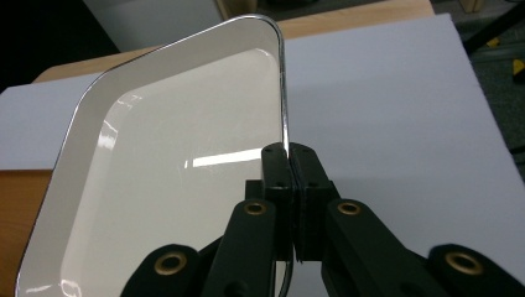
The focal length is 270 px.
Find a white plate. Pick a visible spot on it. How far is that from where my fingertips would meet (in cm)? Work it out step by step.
Where the fingertips would meet: at (283, 168), depth: about 11.2 cm
White plate: at (180, 116), depth: about 21.0 cm
Forward = object depth - fingertip depth = 21.0 - 11.2 = 9.8 cm
Right of the fingertips: about -7.3 cm
Down from the fingertips: about -3.4 cm
Distance = sqrt(forward^2 + right^2 + down^2) = sqrt(9.8^2 + (-7.3)^2 + (-3.4)^2) = 12.7 cm
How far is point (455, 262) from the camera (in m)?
0.052
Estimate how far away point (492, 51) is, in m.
1.040
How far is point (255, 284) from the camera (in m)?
0.047
